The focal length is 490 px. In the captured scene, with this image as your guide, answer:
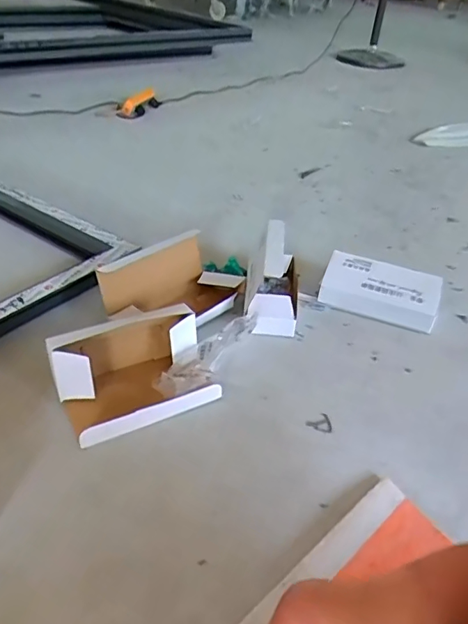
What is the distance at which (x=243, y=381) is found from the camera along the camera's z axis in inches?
31.09

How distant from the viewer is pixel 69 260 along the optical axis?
1045 millimetres

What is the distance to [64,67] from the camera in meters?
2.11

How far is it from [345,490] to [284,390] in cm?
19.4

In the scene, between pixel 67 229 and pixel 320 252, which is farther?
pixel 320 252

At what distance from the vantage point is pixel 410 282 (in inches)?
37.38

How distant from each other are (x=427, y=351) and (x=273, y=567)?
0.51 m

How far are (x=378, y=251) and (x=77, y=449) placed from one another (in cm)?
94.1

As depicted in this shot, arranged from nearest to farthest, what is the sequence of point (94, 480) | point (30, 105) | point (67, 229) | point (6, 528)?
1. point (6, 528)
2. point (94, 480)
3. point (67, 229)
4. point (30, 105)

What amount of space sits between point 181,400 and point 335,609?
438 mm

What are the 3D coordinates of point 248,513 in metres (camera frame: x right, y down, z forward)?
(0.019, 0.257, 0.624)

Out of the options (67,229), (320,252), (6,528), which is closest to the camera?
(6,528)

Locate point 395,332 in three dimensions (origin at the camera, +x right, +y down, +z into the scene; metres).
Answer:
(0.311, 0.040, 0.945)

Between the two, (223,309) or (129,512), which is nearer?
(129,512)

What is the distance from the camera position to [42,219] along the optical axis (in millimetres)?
1088

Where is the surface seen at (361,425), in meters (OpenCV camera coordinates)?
(0.198, 0.175, 0.758)

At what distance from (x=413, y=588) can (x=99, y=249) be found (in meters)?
0.86

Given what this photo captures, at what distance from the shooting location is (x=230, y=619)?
520mm

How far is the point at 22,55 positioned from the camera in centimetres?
203.1

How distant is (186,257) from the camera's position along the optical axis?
3.096 feet

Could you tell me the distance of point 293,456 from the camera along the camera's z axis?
70.8 centimetres

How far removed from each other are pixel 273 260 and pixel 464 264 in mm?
490

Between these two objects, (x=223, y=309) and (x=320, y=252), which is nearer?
(x=223, y=309)
